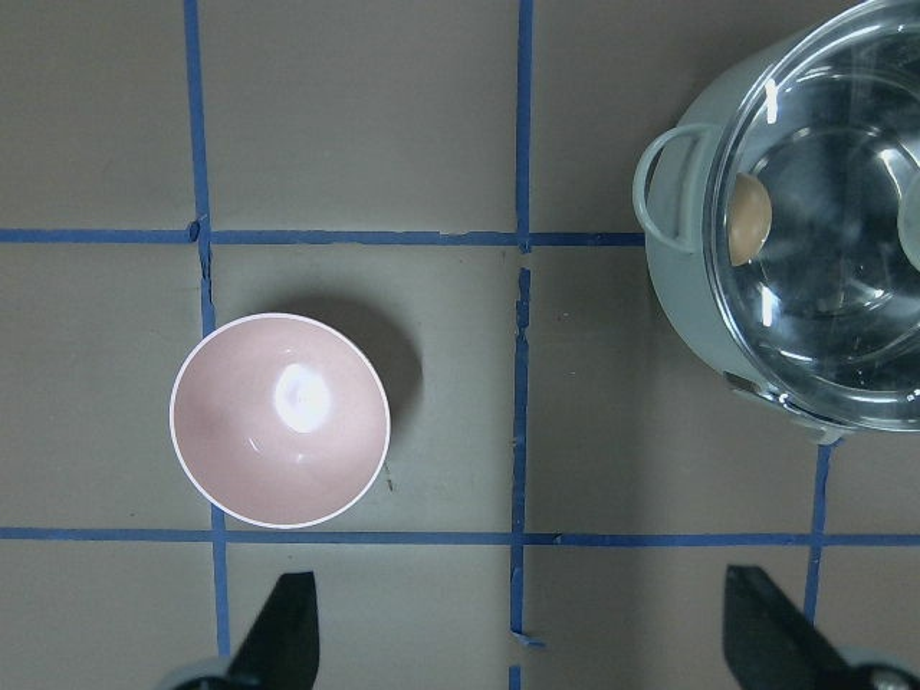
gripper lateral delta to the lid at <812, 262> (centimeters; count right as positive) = 23.0
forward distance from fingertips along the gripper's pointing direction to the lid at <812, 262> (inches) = 12.6
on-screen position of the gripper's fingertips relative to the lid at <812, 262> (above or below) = below
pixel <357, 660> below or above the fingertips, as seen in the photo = below
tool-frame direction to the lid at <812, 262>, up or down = up
